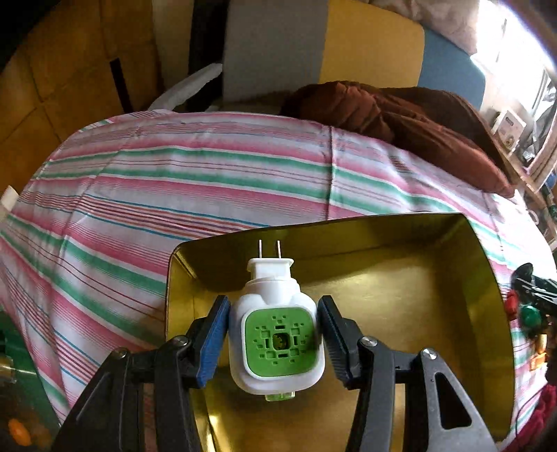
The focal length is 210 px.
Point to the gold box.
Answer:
(400,296)

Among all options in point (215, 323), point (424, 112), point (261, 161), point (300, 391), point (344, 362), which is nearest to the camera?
point (344, 362)

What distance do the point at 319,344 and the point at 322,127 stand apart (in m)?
0.316

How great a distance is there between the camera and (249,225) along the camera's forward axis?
0.671ft

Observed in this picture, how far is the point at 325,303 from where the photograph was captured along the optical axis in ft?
0.341

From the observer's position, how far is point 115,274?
17.2 cm

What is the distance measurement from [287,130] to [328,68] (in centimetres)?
56.9

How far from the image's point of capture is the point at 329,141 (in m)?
0.279

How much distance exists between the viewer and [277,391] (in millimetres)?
89

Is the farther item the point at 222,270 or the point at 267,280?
the point at 222,270

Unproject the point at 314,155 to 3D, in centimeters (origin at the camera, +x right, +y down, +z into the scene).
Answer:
(5.3, -11.4, 26.0)

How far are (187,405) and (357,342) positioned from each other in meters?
0.067

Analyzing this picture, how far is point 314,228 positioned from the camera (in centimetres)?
14.4

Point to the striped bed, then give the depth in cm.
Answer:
(174, 181), 23.4 cm

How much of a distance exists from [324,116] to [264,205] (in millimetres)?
213

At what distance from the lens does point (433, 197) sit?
0.241 metres

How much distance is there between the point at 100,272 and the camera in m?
0.172

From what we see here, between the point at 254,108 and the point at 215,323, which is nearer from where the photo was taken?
the point at 215,323

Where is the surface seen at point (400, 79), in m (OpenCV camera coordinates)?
(0.475, -0.613, 0.519)
